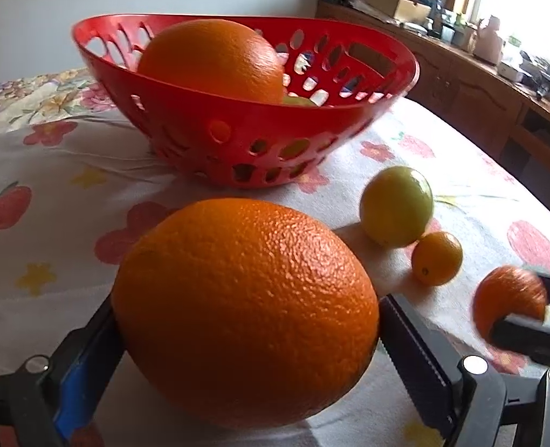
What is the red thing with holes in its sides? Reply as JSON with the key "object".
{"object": "basket"}
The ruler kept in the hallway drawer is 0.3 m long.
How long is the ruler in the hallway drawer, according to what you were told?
0.3 m
Checking: how far is the mandarin at 506,300 from the wooden sideboard at 530,116 in millimeters?
~1263 millimeters
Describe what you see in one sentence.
A large orange fruit is between my gripper's fingers above a table with a floral cloth, with a red container holding fruit behind it and smaller green and orange fruits to the right.
What's the depth of the wooden sideboard at 530,116 in this frame in millimeters?
~936 millimeters
